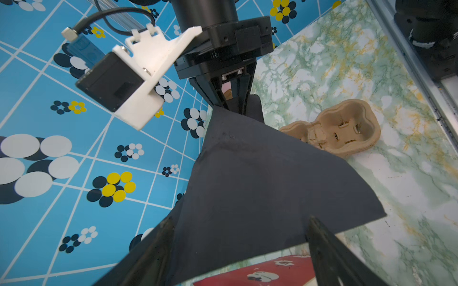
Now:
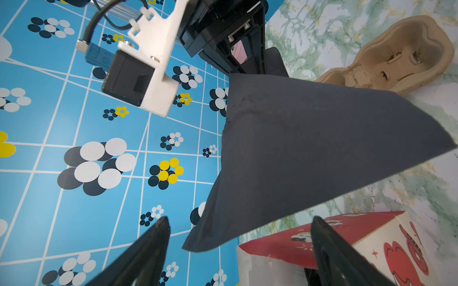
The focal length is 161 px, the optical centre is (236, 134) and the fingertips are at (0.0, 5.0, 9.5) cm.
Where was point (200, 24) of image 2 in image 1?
[199, 57]
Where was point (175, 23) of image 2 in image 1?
[178, 49]
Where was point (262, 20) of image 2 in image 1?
[252, 71]
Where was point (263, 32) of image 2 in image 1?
[251, 81]
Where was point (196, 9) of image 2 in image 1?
[201, 44]
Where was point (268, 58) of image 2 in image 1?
[250, 102]
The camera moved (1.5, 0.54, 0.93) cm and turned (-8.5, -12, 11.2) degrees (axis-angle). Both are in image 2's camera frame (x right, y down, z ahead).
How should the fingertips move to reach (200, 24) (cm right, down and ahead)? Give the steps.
In image 1: (199, 57)
Lens distortion: small, but non-square pixels can throw off triangulation
Depth ≈ 14.1 cm
Right of the camera ≈ -3.2 cm
Down from the camera ≈ -9.0 cm
Offset = (right, down, depth) − fingertips = (-3.2, -9.0, 14.1) − (0.0, 5.0, 9.5) = (-3.2, -14.0, 4.6) cm
Is that point where the fingertips would close? no
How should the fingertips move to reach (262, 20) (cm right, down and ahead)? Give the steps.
In image 1: (252, 71)
Lens distortion: small, but non-square pixels can throw off triangulation
Depth ≈ 15.5 cm
Right of the camera ≈ 2.5 cm
Down from the camera ≈ -10.3 cm
Offset = (right, down, depth) − fingertips = (2.5, -10.3, 15.5) − (0.0, 5.0, 9.5) = (2.5, -15.3, 6.0) cm
Is that point where the fingertips would close? no
